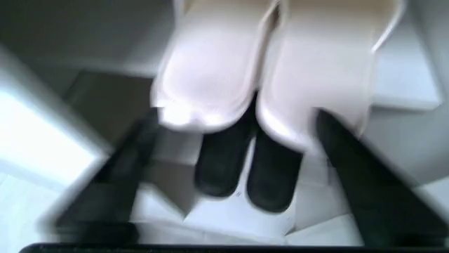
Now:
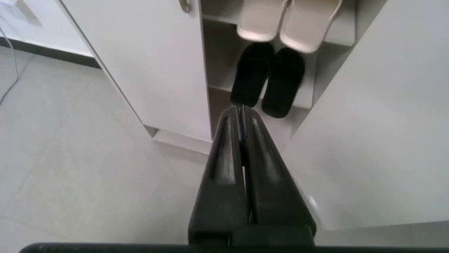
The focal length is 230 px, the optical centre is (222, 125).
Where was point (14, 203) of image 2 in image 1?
out of view
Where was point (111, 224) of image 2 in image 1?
out of view
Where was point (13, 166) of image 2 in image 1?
out of view
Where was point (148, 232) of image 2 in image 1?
out of view
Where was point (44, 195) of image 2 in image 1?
out of view
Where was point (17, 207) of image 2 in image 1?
out of view
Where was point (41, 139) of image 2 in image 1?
out of view
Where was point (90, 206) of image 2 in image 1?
out of view
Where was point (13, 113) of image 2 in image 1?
out of view
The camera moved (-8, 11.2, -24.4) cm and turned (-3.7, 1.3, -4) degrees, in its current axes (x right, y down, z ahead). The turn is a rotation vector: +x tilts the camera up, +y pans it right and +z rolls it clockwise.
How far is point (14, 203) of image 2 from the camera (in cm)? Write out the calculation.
Same point in image 1: out of view, so can't triangulate
Estimated depth ~ 88.2 cm
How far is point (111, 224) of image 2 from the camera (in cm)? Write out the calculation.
Same point in image 1: out of view, so can't triangulate
Estimated depth ~ 83.9 cm
